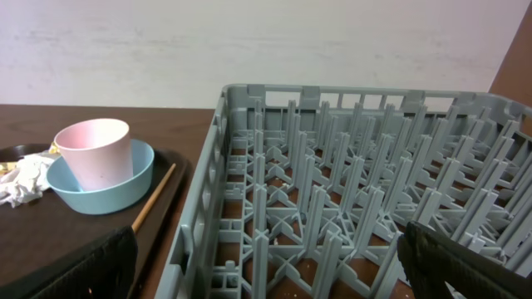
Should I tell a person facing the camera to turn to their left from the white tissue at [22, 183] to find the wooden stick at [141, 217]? yes
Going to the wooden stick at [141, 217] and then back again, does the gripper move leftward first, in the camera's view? yes
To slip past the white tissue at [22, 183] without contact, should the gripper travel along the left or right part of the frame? right
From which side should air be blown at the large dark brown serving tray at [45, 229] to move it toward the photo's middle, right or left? left
